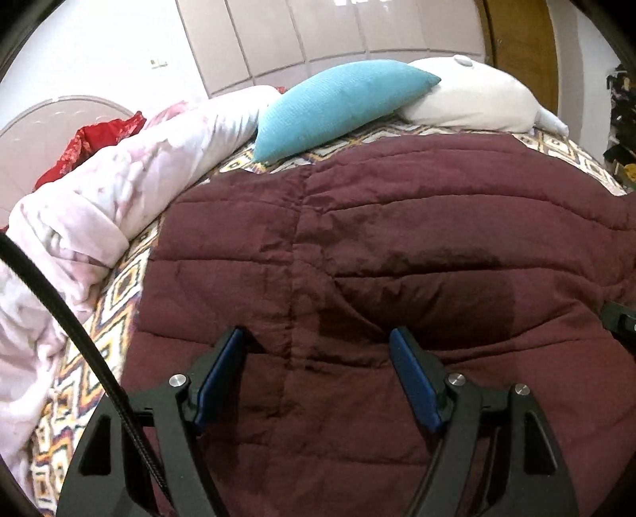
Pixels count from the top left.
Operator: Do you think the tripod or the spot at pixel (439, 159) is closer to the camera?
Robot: I can't answer that: there isn't a tripod in the photo.
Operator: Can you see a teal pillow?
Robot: Yes.
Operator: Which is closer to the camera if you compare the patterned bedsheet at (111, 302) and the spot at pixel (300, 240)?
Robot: The spot at pixel (300, 240).
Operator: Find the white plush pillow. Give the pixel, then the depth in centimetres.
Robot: (476, 95), 34.5 centimeters
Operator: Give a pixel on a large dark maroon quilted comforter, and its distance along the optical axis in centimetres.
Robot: (398, 238), 11.7 centimeters
